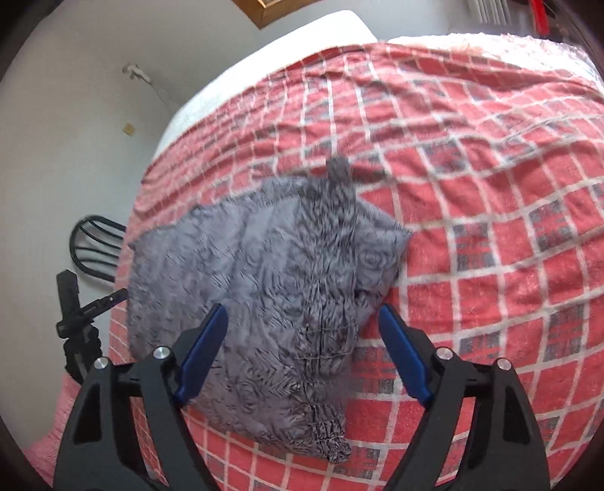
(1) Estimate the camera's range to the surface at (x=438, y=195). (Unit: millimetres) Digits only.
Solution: 192
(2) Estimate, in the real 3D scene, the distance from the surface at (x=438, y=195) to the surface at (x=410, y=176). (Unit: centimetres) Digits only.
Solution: 3.6
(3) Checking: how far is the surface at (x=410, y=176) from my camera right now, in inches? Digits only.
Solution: 8.3
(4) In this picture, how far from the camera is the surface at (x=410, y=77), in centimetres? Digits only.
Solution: 25.5
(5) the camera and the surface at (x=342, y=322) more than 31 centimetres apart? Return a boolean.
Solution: false
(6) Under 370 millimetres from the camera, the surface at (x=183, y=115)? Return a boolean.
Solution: false
